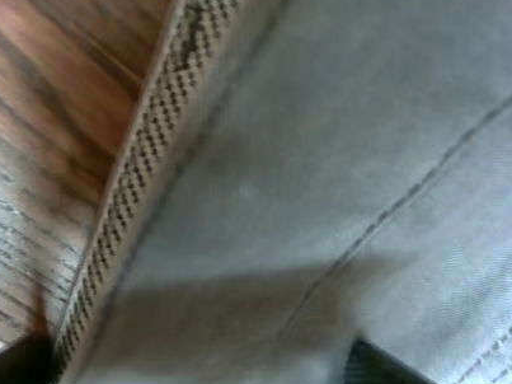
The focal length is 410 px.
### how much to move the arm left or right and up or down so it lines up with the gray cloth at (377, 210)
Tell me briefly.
4.1 centimetres right and 3.2 centimetres up.

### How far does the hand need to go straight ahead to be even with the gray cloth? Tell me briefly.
1.2 centimetres ahead.

